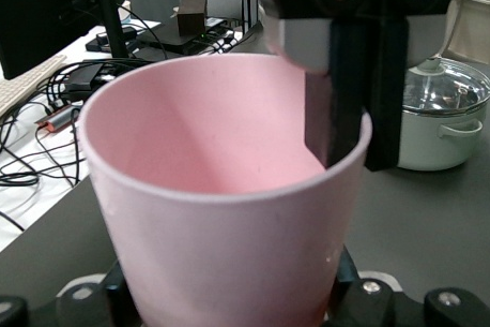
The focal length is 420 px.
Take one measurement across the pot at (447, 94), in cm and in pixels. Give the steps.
Physical size ≈ 20.9 cm
Edge pixels: (441, 168), (450, 60)
Size in pixels = √((450 − 441)² + (168 − 60)²) = 108 px
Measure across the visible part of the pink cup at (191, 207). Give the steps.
Physical size ≈ 5.6 cm
Edge pixels: (101, 207), (352, 207)
Size in pixels = 352 − 101 = 251 px
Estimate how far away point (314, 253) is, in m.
0.092
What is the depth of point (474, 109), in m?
0.704
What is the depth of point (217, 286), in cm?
8.7
